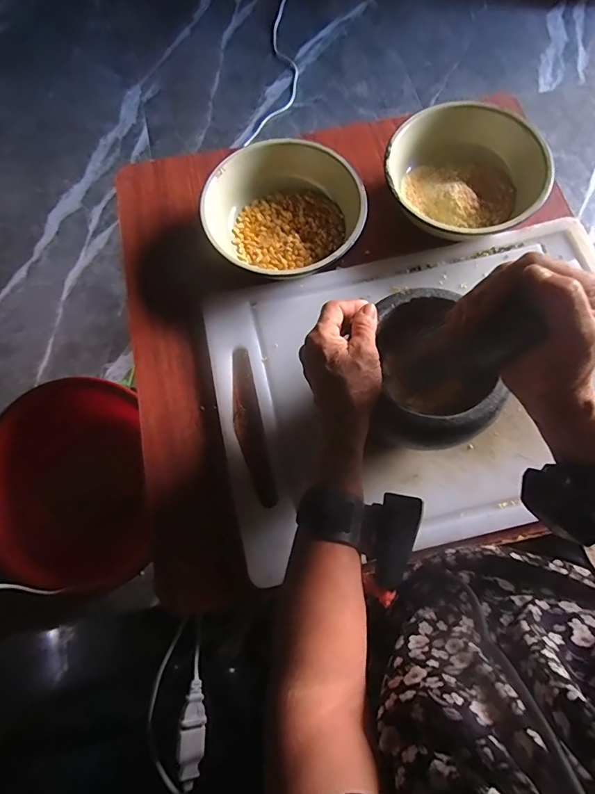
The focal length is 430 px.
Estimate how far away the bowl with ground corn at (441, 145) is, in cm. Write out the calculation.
Endpoints: (384, 170), (554, 170)
Real size ~ 21.3 cm
Size in the image = 554 - 384 = 170 px
Distance from the camera = focal length * real size / size in the image = 430 * 21.3 / 170 = 53.9 cm
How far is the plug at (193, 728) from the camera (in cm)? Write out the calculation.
Endpoints: (196, 677), (187, 793)
Real size ~ 10.9 cm
Size in the image = sqrt((196 - 187)**2 + (793 - 677)**2) = 116 px
Distance from the camera = focal length * real size / size in the image = 430 * 10.9 / 116 = 40.4 cm
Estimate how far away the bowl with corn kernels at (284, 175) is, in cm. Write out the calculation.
Endpoints: (198, 208), (368, 208)
Real size ~ 20.5 cm
Size in the image = 368 - 198 = 170 px
Distance from the camera = focal length * real size / size in the image = 430 * 20.5 / 170 = 51.9 cm
